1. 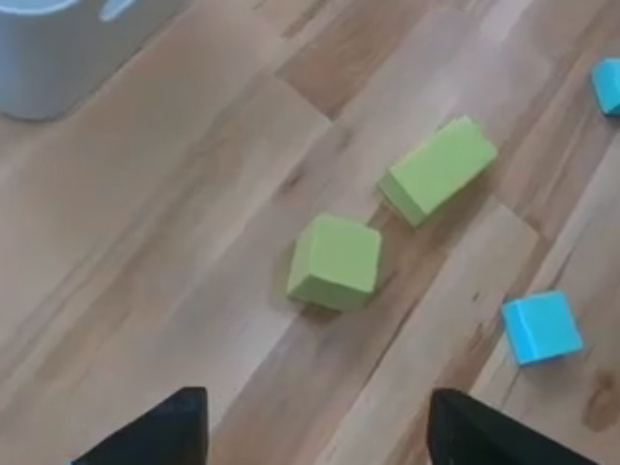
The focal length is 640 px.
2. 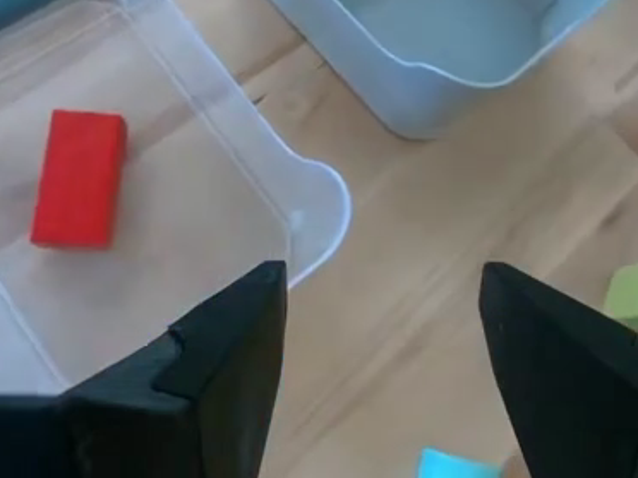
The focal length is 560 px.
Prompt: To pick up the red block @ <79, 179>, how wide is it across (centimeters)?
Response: about 3.4 cm

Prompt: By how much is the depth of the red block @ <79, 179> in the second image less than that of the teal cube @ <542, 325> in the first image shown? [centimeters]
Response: 6.4 cm

